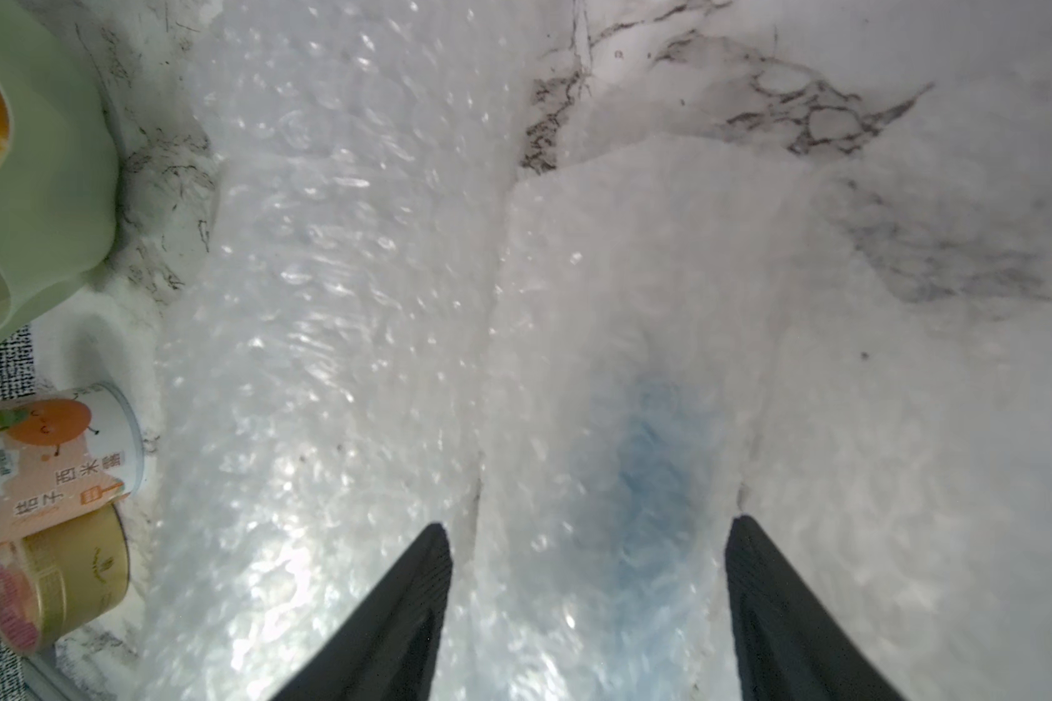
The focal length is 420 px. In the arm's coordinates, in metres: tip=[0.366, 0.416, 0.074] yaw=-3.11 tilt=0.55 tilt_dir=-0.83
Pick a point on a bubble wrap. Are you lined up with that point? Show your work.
Bubble wrap: pixel (362, 59)
Where the gripper would land: (637, 457)
Offset right in the image ~ -0.051 m
Offset up in the image ~ 0.106 m
Image right, in the arm's axes = (cos(yaw), sin(yaw)) = (cos(-3.11), sin(-3.11)) = (-1.000, -0.032)
Image up, in the arm's axes = (-sin(yaw), cos(yaw)) = (0.032, -1.000)
Move = offset right * image right + offset up * image up = -0.051 * (-1.000, -0.032) + 0.106 * (0.032, -1.000) = (0.054, -0.104) m
Target = tip + move = (0.366, 0.416) + (0.054, -0.104) = (0.420, 0.312) m
Length of the move = sqrt(0.054**2 + (-0.104)**2) = 0.117 m
Lined up (within 0.02 m)? 0.117 >= 0.02, so no
